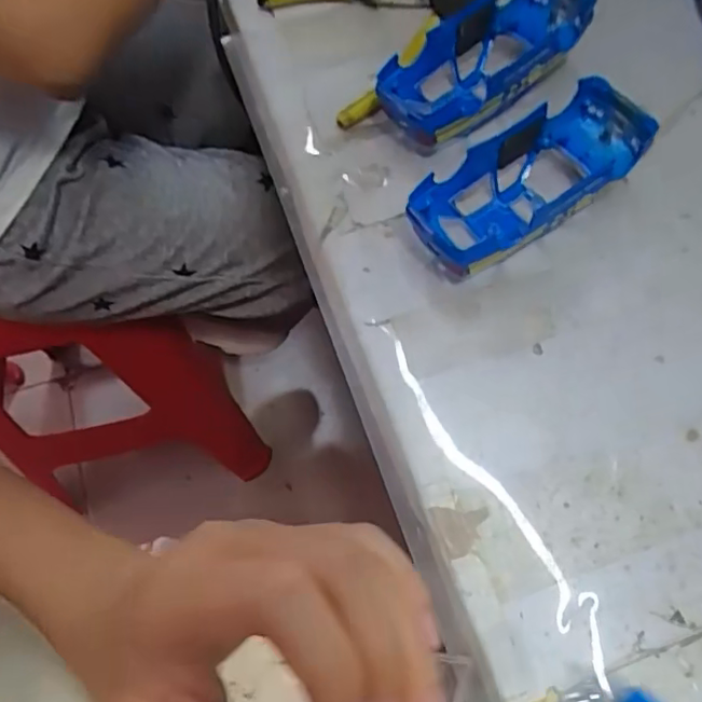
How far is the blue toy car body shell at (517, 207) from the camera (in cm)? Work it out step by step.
Edges: (422, 244), (641, 108)
Physical size ≈ 13.6 cm
Size in pixels = sqrt((641 - 422)^2 + (244 - 108)^2) = 258 px
Focal length ≈ 630 px
Depth = focal length * physical size / size in pixels = 630 * 13.6 / 258 = 33.2 cm
